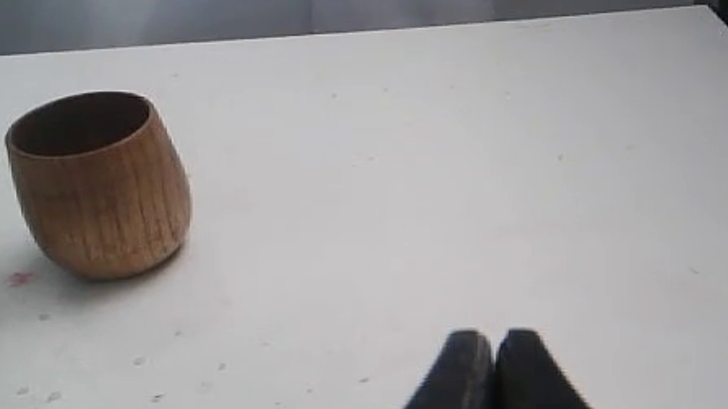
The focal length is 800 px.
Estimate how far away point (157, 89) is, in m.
0.596
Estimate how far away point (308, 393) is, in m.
0.353
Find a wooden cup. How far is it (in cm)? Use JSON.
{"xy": [95, 164], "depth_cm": 37.9}
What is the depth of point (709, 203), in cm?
47.1
